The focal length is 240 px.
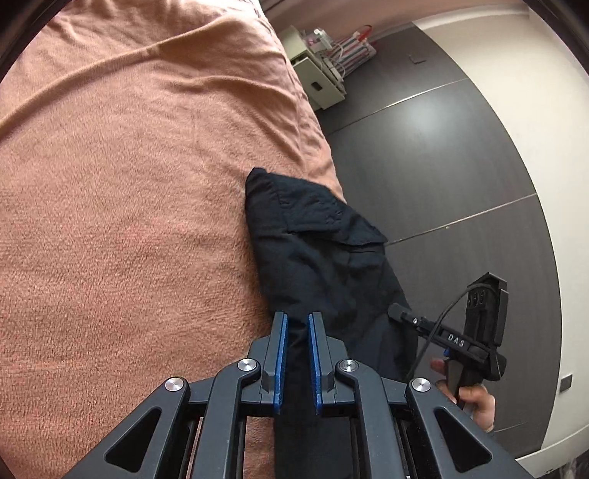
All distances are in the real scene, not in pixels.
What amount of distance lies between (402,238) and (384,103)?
0.721 m

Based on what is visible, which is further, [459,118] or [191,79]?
[459,118]

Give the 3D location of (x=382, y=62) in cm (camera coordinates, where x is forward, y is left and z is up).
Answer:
(103.2, -50.9, 104.6)

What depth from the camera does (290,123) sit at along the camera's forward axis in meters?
0.264

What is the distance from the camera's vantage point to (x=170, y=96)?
0.438 ft

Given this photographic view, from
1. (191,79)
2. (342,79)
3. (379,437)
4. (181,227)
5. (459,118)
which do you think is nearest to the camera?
(379,437)

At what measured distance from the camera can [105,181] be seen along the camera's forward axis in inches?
3.61

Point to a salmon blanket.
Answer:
(122, 183)

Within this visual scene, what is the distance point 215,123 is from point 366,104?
1.217m

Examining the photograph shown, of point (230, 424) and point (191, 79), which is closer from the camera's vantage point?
point (230, 424)

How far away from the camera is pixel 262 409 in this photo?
60 mm

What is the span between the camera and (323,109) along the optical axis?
122.8 cm

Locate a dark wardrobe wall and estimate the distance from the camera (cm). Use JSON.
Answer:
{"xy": [448, 151], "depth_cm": 86.8}

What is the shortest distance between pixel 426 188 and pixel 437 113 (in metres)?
0.416

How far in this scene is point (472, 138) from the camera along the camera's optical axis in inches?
31.45

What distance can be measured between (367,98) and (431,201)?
661 millimetres

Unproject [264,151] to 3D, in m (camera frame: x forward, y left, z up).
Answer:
(0.211, 0.028, 0.083)

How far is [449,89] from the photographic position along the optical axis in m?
0.841

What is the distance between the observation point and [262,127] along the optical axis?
22.0cm
